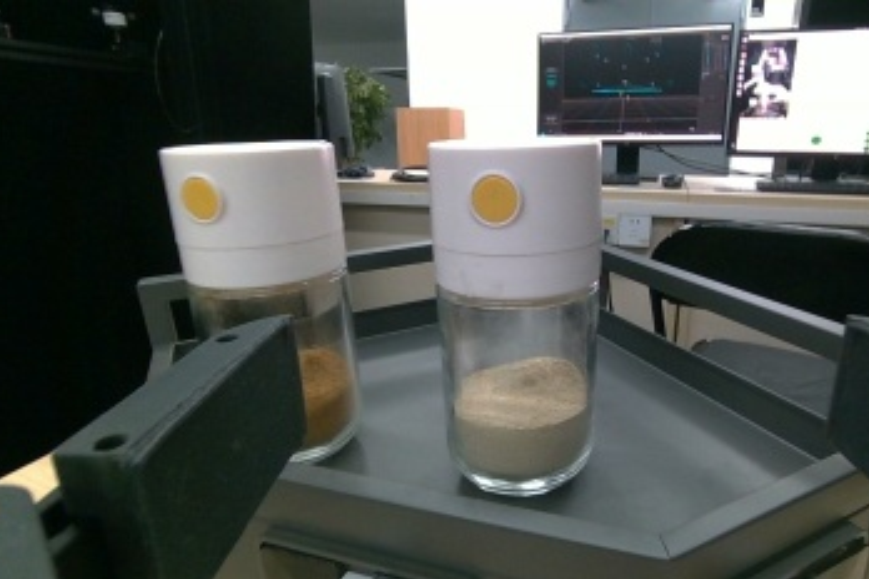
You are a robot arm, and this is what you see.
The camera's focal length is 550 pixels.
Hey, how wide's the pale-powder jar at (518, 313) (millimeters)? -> 60
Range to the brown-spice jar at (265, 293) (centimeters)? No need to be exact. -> 21
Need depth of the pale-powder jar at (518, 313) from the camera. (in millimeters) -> 193
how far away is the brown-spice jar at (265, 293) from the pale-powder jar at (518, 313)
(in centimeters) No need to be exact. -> 10
